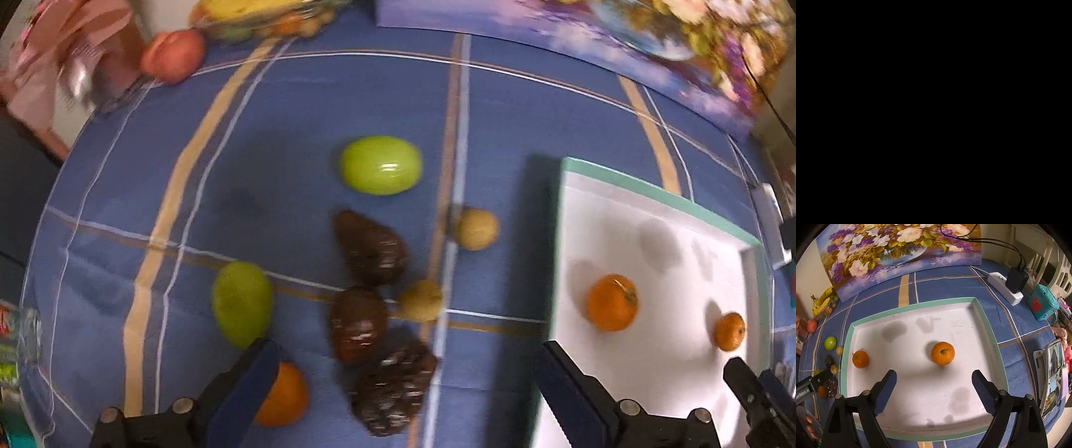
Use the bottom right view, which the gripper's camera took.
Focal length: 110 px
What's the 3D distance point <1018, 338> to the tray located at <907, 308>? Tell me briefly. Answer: It's about 24.1 centimetres.
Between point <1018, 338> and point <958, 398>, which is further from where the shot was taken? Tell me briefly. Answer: Point <1018, 338> is further away.
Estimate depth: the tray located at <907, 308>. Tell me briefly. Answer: That's 19.6 centimetres.
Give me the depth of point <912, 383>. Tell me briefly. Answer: That's 16.1 centimetres.
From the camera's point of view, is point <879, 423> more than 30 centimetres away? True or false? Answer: False
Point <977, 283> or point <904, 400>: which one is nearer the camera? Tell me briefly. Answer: Point <904, 400> is nearer.
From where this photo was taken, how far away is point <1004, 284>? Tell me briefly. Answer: Roughly 20.6 centimetres from the viewpoint.
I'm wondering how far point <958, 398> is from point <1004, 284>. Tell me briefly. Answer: Looks like 29.3 centimetres.
